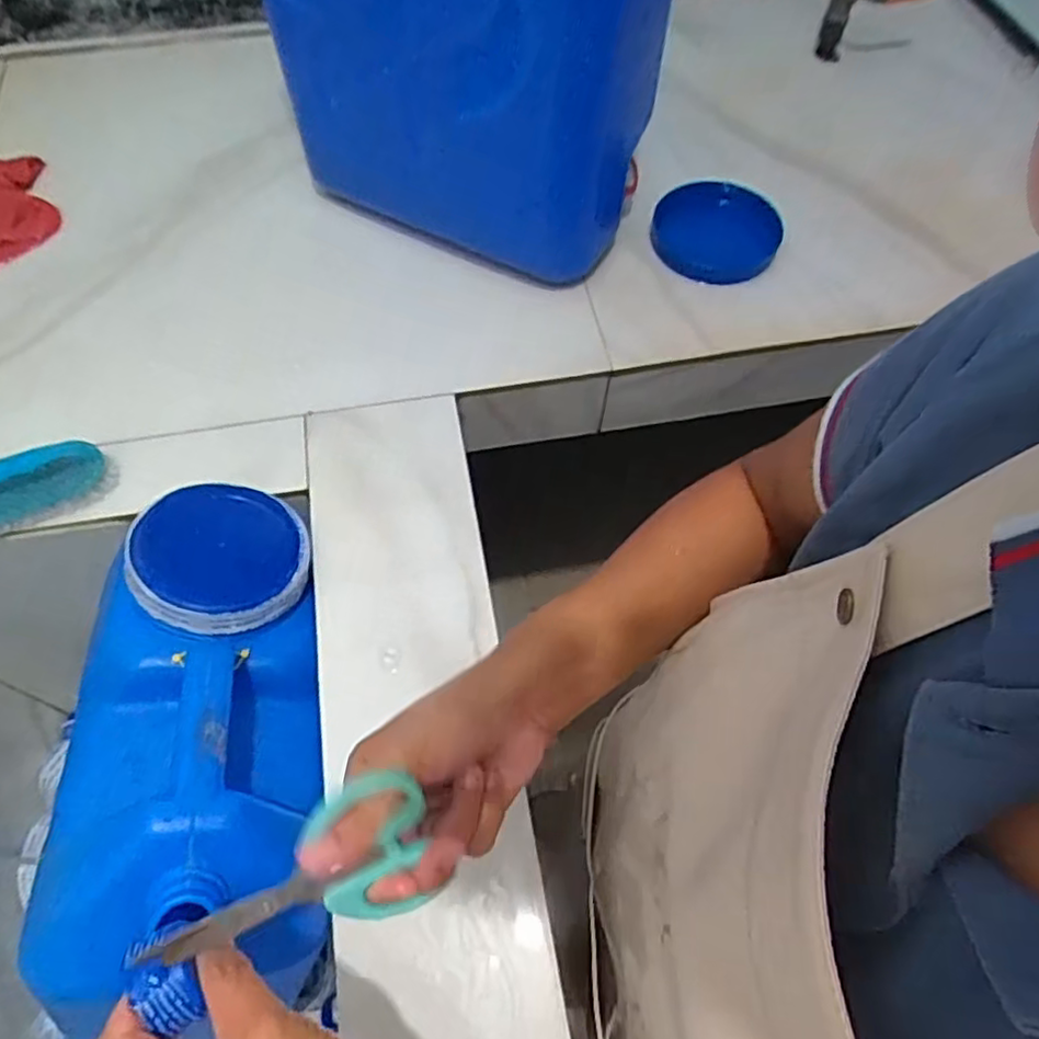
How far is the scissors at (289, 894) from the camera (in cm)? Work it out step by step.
Edges: (130, 961), (429, 895)
Real size across the line of sight: about 12.1 cm
Apparent size = sqrt((429 - 130)^2 + (961 - 895)^2) = 306 px
Focal length: about 700 px
Distance from the camera = focal length * real size / apparent size = 700 * 12.1 / 306 = 27.7 cm
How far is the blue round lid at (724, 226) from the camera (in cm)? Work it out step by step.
Edges: (649, 233), (784, 233)
Real size across the line of sight: about 13.5 cm
Apparent size = 784 - 649 = 135 px
Distance from the camera = focal length * real size / apparent size = 700 * 13.5 / 135 = 70.0 cm
